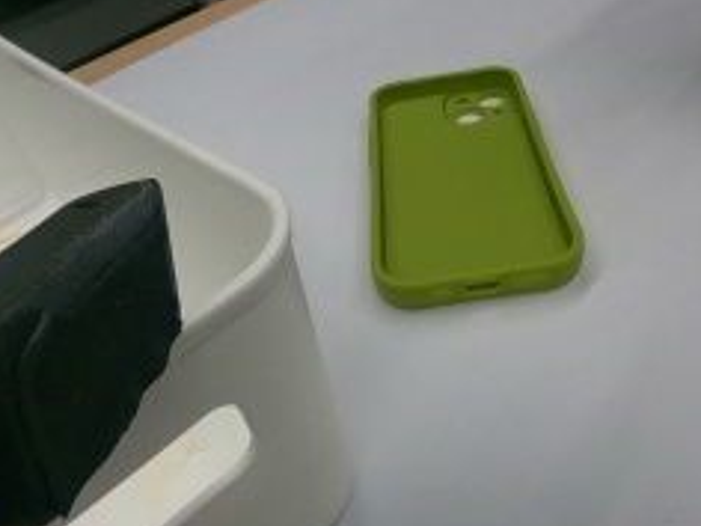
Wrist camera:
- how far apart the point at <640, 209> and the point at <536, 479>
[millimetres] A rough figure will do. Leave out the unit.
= 122
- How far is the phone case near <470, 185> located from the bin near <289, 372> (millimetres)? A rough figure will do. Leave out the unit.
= 164
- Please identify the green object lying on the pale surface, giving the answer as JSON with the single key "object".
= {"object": "phone case"}
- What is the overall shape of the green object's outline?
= Rectangular with rounded corners
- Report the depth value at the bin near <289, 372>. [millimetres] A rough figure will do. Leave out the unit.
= 130
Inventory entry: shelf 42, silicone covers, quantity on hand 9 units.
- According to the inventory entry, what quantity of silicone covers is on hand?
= The quantity on hand is 9 units.
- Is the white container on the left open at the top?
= Yes, it is open.
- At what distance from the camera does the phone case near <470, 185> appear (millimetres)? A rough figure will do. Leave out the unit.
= 271
